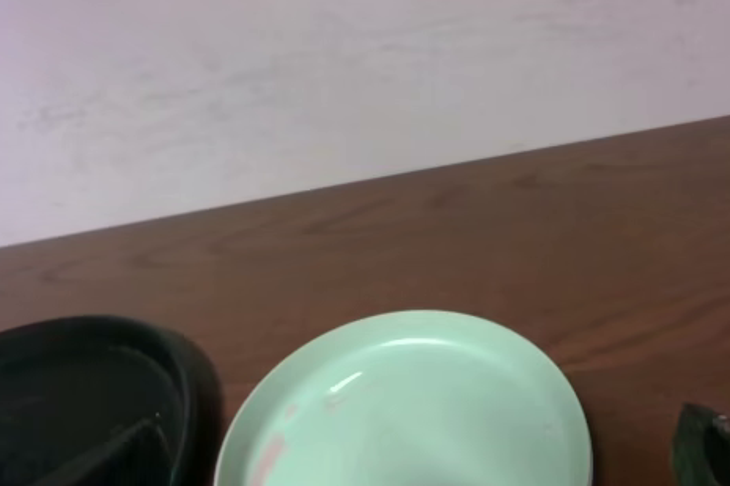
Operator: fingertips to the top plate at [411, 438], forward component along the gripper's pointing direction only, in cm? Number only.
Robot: 14.1
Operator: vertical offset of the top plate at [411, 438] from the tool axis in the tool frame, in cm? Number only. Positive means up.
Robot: -12.5
